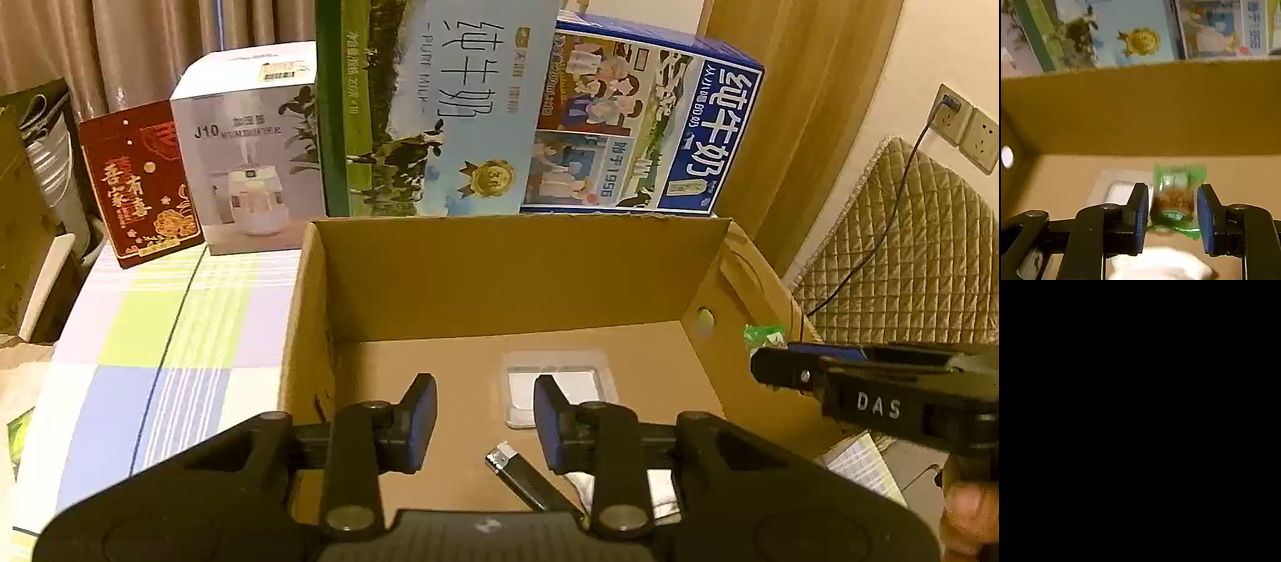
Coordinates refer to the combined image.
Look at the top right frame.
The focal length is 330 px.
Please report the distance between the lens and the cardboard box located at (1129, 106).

Approximately 32.9 cm.

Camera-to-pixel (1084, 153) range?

Somewhere near 40.6 cm.

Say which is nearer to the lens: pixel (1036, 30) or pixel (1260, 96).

Pixel (1260, 96), by the look of it.

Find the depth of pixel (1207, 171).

Close to 35.3 cm.

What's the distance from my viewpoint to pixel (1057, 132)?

Its depth is about 38.5 cm.

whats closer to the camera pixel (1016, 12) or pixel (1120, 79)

Pixel (1120, 79) is closer.

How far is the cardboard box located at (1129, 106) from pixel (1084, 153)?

The distance is about 10.8 cm.

